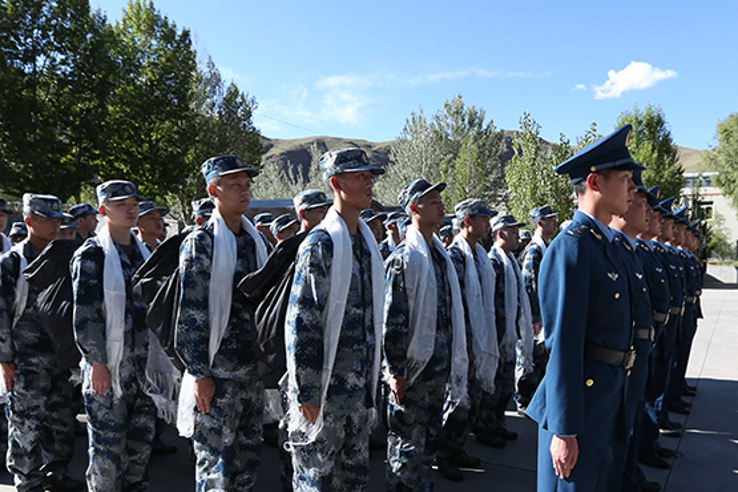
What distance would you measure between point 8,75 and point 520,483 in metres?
21.7

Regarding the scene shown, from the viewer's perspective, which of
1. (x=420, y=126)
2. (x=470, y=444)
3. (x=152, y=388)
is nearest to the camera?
(x=152, y=388)

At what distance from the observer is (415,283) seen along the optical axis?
383 cm

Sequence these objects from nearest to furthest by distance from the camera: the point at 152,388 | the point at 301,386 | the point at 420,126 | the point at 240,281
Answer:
the point at 301,386 → the point at 240,281 → the point at 152,388 → the point at 420,126

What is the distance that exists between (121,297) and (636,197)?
129 inches

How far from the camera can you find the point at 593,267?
87.6 inches

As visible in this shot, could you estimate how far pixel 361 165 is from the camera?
3.00 meters

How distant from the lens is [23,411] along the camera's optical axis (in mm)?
4130

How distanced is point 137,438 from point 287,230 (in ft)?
8.64

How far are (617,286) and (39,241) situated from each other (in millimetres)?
4165

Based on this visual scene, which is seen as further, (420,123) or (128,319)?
(420,123)

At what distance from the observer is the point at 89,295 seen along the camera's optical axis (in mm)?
3709

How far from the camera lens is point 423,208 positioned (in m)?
4.05

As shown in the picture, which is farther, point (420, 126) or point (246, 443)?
point (420, 126)

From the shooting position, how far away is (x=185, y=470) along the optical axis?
4.67 metres

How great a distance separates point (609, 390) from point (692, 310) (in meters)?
4.63

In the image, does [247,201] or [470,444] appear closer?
[247,201]

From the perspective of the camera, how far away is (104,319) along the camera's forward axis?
3.72 m

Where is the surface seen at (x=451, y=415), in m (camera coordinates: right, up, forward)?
(0.69, -1.41, 4.48)

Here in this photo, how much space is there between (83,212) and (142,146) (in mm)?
19233

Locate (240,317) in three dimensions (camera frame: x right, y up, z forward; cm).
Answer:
(-74, -42, 331)

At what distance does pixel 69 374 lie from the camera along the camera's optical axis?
14.4 feet

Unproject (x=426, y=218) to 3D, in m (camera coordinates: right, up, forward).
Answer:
(0.43, 0.19, 4.05)
